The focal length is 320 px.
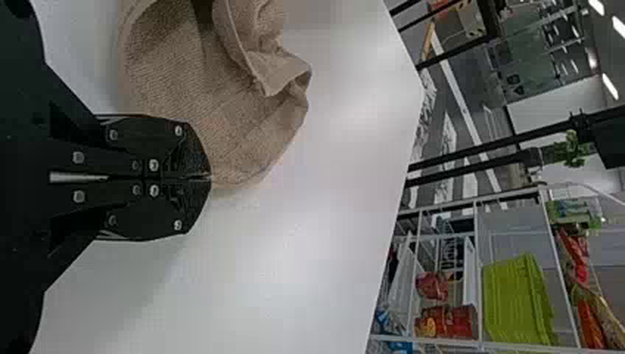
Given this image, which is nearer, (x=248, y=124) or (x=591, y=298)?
(x=248, y=124)

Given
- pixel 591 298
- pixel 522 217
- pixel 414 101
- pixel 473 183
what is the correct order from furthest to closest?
1. pixel 473 183
2. pixel 522 217
3. pixel 591 298
4. pixel 414 101

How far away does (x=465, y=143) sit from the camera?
4830mm

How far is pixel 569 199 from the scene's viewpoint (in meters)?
1.362

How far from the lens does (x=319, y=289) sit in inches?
11.75

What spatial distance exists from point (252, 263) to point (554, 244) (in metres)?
1.370

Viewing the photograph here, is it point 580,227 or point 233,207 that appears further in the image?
point 580,227

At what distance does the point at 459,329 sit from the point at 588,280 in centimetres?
54.7

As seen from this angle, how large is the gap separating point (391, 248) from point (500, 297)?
62.8cm

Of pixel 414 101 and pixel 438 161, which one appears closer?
pixel 414 101

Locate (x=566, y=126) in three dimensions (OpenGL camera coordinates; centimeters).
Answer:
(123.9, 24.6, -157.5)

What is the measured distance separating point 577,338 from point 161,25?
132.0 cm

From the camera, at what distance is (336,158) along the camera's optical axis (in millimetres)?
381

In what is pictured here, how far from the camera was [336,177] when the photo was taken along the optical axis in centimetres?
37.1

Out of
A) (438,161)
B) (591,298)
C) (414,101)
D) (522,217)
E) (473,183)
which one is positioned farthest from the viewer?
(473,183)

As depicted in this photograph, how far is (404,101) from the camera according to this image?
1.969 ft

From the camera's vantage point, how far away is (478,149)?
6.000ft

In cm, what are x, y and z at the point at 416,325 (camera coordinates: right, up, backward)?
(41.7, -63.0, -133.9)

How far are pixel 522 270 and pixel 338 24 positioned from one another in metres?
1.219

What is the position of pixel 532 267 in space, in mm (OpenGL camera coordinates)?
(843, -360, -1240)

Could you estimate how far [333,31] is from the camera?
1.502 ft

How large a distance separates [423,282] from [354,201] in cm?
119.4

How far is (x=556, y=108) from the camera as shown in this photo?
378.05 inches
